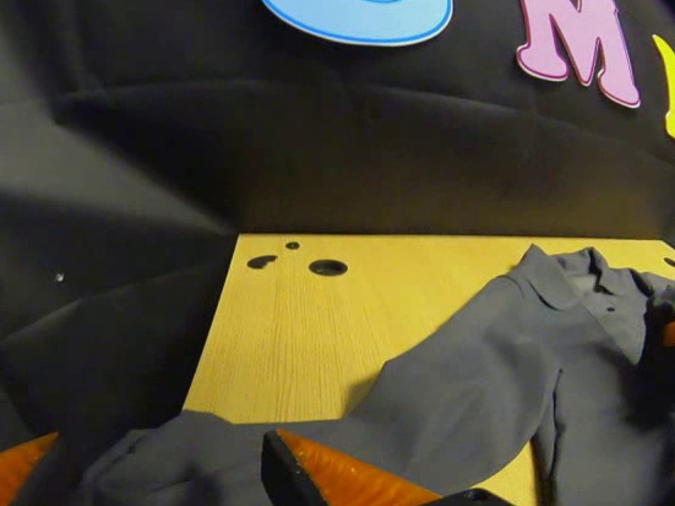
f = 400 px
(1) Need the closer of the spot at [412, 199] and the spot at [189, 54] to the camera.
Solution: spot at [189, 54]
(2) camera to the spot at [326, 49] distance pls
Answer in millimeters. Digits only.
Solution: 461
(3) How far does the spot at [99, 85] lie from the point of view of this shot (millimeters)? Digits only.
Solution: 405
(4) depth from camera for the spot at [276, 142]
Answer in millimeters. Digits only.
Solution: 535
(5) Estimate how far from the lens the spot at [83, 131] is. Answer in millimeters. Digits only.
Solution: 434
